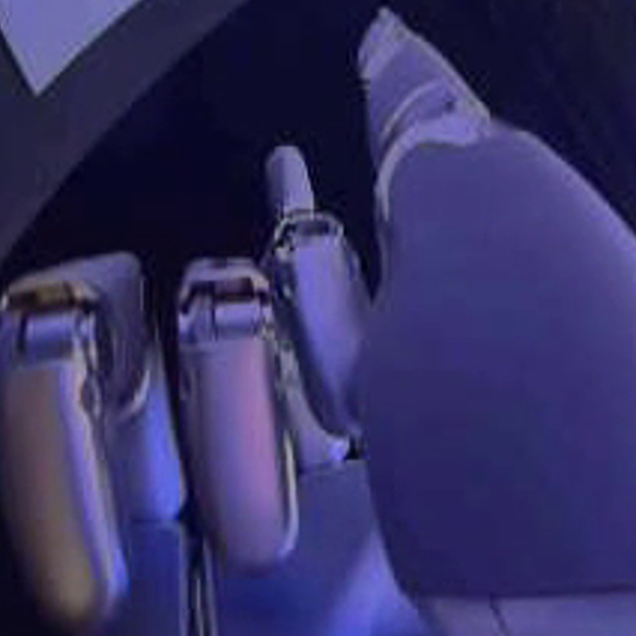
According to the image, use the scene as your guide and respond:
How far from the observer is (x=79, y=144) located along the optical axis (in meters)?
0.28

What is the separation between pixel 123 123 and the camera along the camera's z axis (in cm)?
31.0

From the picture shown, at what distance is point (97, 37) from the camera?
0.21 meters

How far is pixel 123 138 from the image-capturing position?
31.7cm

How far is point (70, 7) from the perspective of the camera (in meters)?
0.16

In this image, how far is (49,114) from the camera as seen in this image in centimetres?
21.9
